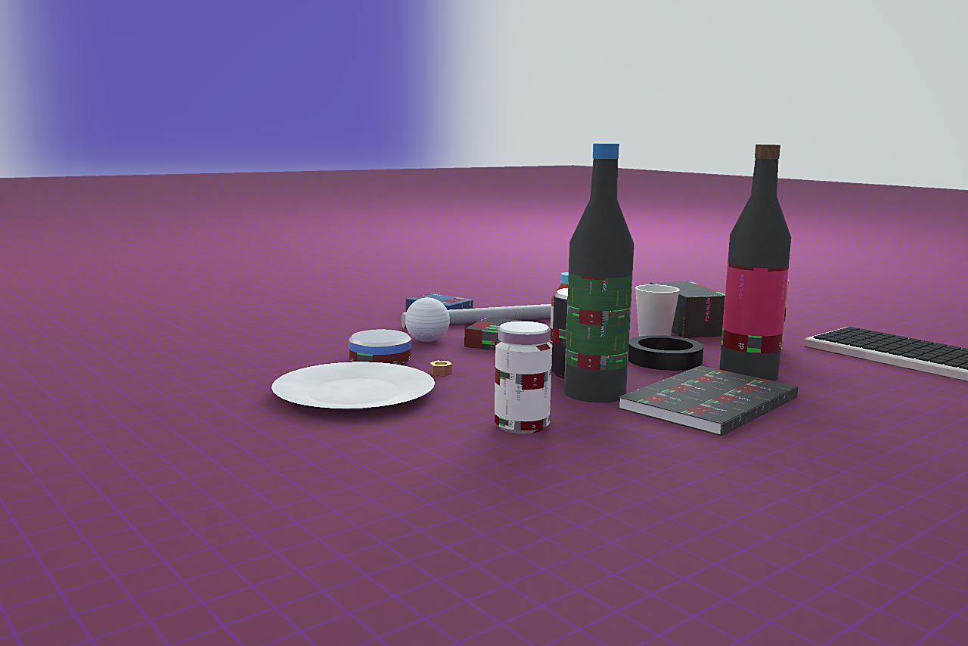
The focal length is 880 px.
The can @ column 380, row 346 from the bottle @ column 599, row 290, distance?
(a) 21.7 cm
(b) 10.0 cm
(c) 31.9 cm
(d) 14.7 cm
(c)
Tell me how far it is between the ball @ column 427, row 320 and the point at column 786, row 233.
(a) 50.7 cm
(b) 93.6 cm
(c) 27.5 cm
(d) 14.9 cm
(a)
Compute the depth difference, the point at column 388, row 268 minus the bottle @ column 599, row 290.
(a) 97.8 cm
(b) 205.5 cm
(a)
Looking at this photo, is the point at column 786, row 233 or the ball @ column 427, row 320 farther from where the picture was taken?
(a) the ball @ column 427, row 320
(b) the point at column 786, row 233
(a)
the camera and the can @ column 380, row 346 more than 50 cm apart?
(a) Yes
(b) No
(a)
